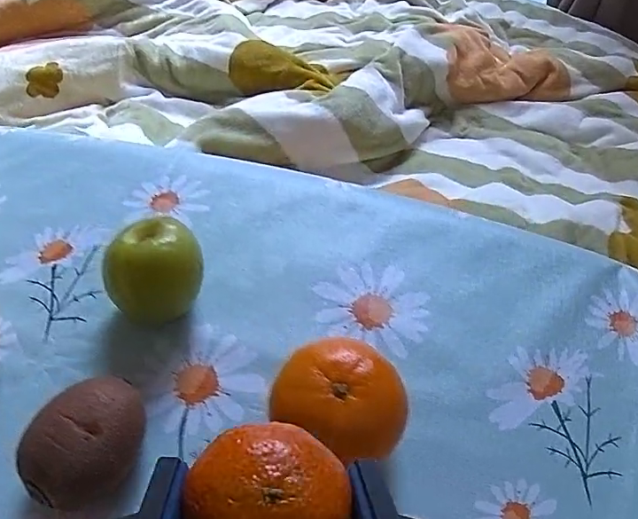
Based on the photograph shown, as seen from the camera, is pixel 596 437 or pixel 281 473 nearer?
pixel 281 473

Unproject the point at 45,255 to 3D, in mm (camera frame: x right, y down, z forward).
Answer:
(-167, -7, 305)

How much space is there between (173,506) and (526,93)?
0.830m

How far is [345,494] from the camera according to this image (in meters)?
0.099

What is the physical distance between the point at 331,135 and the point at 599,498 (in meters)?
0.468

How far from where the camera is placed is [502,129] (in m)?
0.738

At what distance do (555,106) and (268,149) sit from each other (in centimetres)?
47.6

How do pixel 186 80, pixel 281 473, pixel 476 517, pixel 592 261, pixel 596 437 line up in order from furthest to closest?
1. pixel 186 80
2. pixel 592 261
3. pixel 596 437
4. pixel 476 517
5. pixel 281 473

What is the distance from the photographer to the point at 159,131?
665mm

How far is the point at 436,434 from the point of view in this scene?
0.788 feet

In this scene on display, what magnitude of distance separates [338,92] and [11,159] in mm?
381

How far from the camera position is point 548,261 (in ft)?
1.033

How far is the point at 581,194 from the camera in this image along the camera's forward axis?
61.5 centimetres

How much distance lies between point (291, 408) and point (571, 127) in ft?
2.318

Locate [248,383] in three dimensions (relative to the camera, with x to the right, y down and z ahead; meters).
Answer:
(-0.033, 0.059, 0.254)

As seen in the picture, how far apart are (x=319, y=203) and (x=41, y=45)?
28.16 inches

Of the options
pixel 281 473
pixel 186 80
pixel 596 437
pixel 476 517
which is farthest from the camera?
pixel 186 80

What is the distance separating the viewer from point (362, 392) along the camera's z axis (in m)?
0.205

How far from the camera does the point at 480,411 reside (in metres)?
0.248

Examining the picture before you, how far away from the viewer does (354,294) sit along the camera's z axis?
29.2 centimetres

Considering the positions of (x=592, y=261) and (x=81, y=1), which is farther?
(x=81, y=1)

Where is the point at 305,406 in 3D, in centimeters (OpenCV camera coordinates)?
(-0.5, 5.6, 20.3)
